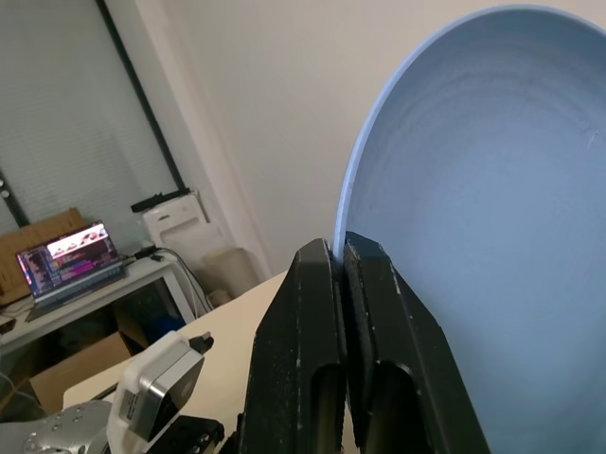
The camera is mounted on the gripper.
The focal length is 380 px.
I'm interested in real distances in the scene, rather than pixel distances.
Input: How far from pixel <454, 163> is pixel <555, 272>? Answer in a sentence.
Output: A straight line from pixel <555, 272> to pixel <454, 163> would be 5.9 cm long.
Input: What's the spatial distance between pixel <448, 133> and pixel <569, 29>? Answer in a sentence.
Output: The distance from pixel <448, 133> to pixel <569, 29> is 6.0 cm.
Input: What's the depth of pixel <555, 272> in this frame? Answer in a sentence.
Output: The distance from the camera to pixel <555, 272> is 14.0 cm.
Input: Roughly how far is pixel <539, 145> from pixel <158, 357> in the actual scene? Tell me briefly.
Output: Straight-line distance, pixel <539, 145> to pixel <158, 357>: 20.7 cm.
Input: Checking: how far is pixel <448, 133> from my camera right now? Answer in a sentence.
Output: The range from the camera to pixel <448, 133> is 13.0 cm.
